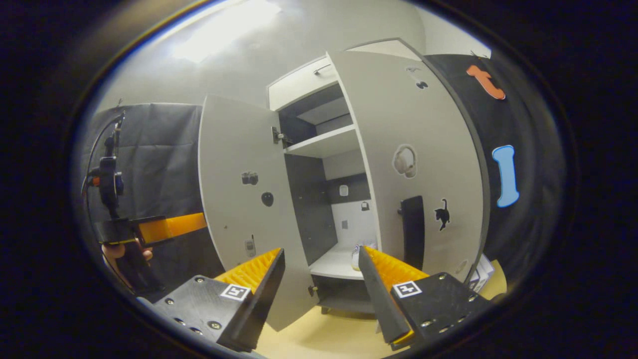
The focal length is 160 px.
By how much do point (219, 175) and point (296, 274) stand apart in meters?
0.358

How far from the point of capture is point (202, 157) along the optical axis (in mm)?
247

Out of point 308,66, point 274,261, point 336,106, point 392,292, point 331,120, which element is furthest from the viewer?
point 331,120

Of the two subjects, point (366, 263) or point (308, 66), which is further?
point (308, 66)

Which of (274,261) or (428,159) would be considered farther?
(428,159)

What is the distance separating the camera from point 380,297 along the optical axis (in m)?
0.072

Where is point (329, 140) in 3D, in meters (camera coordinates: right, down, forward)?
(0.026, -0.141, 0.454)

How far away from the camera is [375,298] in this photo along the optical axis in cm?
7.9

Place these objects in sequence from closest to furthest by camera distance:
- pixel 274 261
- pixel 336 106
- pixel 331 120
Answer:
pixel 274 261
pixel 336 106
pixel 331 120

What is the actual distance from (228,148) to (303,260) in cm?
40.1

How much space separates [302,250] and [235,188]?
0.947ft

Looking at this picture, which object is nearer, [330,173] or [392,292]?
[392,292]

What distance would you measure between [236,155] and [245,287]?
1.059 ft

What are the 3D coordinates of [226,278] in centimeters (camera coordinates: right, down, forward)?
(-6.4, 7.4, 7.7)

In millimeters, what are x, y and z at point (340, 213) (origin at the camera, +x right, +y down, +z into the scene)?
(88, 146, 680)

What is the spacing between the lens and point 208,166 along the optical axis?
25.7cm

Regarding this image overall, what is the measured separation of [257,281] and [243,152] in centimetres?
32.8

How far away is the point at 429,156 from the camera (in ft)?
0.798

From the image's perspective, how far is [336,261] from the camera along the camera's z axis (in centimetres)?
49.0

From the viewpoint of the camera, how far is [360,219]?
641 mm

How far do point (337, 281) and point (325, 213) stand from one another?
1.133ft

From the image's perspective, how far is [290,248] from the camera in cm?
40.2

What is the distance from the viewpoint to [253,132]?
37.0cm
